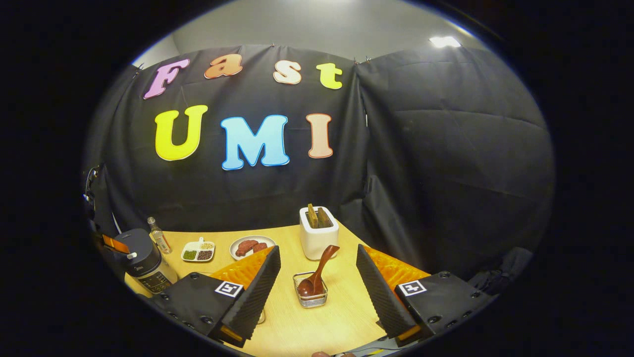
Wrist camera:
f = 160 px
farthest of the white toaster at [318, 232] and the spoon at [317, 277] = white toaster
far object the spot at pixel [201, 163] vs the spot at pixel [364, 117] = spot at pixel [364, 117]
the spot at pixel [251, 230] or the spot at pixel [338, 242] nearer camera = spot at pixel [338, 242]
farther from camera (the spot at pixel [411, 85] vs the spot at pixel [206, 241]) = spot at pixel [411, 85]
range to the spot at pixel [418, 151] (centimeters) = 74.7
